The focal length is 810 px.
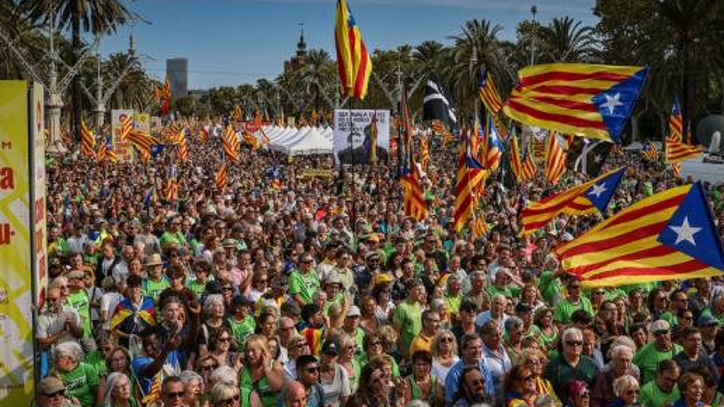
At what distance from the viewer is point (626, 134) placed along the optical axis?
7719 cm

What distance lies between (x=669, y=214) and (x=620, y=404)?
2151 millimetres

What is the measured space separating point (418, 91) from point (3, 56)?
34.4 metres

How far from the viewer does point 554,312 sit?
942cm

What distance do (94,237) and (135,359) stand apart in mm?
7690

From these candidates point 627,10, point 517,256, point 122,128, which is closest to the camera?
point 517,256

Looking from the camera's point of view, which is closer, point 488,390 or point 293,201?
point 488,390

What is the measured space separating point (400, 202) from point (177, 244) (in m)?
10.2

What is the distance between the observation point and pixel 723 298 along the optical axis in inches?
340

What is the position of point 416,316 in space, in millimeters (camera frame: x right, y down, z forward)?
(597, 1246, 8858)

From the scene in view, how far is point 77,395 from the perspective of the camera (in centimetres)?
717

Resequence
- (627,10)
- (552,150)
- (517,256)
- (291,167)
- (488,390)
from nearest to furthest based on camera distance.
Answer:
(488,390) < (517,256) < (552,150) < (291,167) < (627,10)

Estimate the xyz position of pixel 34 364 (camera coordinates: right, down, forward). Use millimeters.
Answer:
(-3395, 1672, 8590)

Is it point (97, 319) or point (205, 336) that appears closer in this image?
point (205, 336)

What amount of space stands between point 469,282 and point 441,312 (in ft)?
10.00

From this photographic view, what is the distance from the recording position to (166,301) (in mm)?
7851

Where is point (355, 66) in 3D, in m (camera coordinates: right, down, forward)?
(-0.10, -2.42, 14.41)

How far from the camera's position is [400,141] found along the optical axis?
66.4 ft

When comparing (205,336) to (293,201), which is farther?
(293,201)

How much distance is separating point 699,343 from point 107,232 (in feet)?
35.1

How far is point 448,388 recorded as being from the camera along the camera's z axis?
6.57m

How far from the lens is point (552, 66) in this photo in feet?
33.9

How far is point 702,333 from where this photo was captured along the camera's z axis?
25.4 feet
